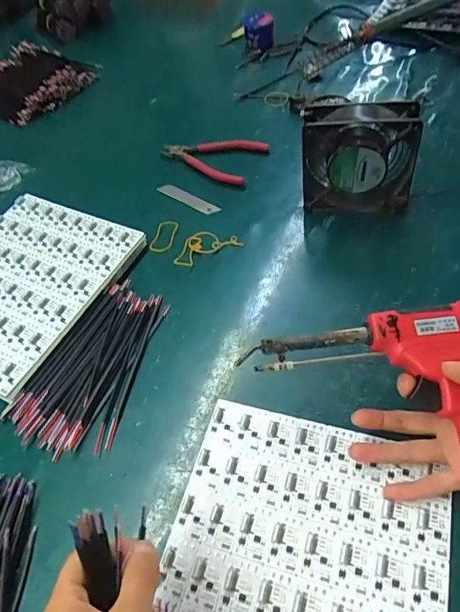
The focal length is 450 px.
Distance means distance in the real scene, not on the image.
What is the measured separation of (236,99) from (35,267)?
434 mm

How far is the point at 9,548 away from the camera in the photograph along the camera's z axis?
367 millimetres

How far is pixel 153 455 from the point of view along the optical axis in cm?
40.8

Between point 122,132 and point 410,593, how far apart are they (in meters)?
0.63

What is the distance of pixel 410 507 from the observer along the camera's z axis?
350 mm

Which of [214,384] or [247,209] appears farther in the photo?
[247,209]

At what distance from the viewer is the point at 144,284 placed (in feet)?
1.69

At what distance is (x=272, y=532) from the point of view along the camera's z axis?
13.93 inches

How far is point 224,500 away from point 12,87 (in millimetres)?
744

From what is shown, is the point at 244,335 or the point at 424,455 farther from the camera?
the point at 244,335

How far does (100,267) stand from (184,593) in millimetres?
339

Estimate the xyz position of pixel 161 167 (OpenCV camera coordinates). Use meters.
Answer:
(-0.097, -0.198, 0.649)

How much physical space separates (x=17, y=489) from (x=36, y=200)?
0.37 m

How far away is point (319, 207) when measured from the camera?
558 millimetres

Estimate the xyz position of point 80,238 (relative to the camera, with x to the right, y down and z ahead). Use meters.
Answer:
(-0.183, -0.083, 0.558)

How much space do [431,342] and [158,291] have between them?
0.29 meters

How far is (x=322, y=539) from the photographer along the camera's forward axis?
0.35m

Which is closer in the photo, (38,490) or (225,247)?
(38,490)

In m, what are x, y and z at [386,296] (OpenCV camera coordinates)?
(0.164, -0.010, 0.478)

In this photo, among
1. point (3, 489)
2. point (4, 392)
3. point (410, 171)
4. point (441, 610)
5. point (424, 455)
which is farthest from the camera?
point (410, 171)

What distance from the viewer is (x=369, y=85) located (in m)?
0.69

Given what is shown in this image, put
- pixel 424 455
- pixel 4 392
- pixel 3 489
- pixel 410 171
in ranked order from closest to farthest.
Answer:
pixel 424 455
pixel 3 489
pixel 4 392
pixel 410 171

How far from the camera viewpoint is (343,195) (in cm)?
53.5
